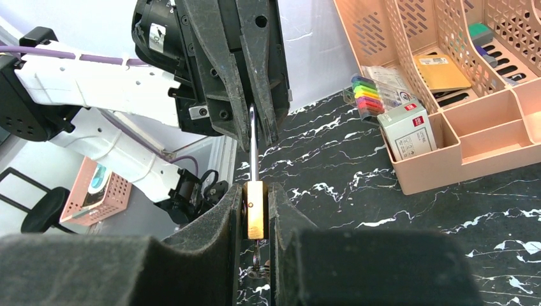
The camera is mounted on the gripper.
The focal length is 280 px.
Q1. How wide should I open the fingers to get around the white box near column 404, row 122 (inches)?
A1. 2.2 inches

